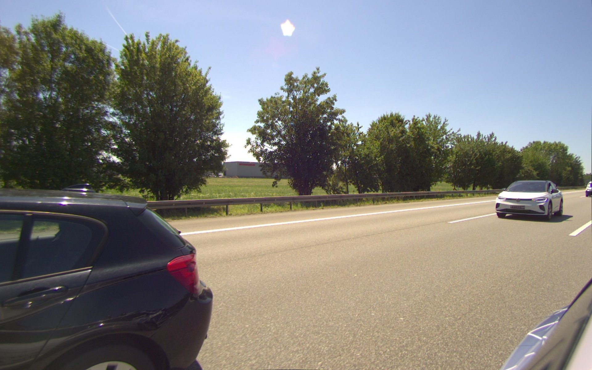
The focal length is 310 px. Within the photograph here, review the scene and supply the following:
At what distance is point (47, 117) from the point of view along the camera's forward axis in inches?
505

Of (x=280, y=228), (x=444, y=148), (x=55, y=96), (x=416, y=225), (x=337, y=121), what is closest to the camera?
(x=280, y=228)

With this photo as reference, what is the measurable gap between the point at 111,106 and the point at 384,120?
24467 millimetres

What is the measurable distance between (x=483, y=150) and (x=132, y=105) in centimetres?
4962

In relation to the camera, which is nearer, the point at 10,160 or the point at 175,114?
the point at 10,160

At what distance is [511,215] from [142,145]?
17501mm

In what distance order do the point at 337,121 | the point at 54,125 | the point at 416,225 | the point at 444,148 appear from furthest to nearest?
1. the point at 444,148
2. the point at 337,121
3. the point at 54,125
4. the point at 416,225

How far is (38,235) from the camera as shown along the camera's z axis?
103 inches

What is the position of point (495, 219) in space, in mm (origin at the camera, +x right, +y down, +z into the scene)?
(7991, 1434, 12013)

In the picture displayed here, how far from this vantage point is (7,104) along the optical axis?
14912mm

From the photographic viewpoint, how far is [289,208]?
1662cm

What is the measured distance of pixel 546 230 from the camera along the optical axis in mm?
9430

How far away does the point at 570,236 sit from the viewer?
326 inches

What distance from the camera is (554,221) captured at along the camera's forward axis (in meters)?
11.3

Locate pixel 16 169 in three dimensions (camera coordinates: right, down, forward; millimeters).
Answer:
(-11339, -486, 12606)

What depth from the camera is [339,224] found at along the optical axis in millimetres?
10558

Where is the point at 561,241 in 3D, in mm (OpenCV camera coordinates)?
(6640, 1429, 7537)

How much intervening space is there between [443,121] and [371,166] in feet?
61.9

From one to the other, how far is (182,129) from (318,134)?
422 inches

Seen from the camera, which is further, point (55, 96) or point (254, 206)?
point (254, 206)

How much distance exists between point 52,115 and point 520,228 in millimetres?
18317

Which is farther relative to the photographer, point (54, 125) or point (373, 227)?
point (54, 125)

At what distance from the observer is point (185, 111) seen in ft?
52.1
